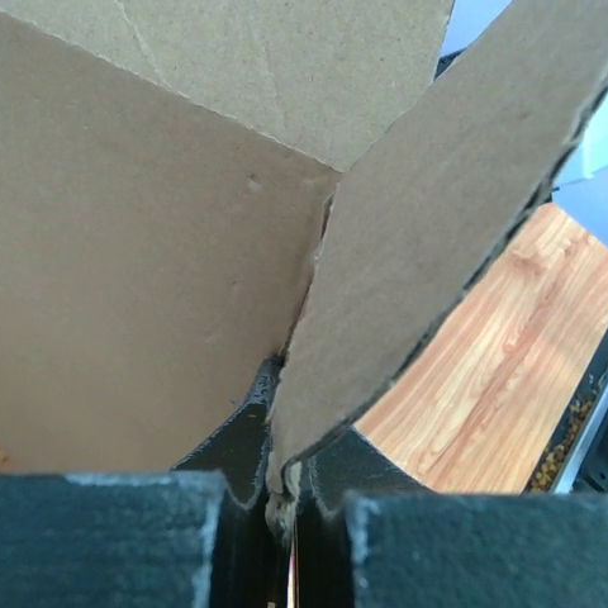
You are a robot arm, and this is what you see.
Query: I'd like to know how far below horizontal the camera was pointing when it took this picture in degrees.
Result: approximately 48°
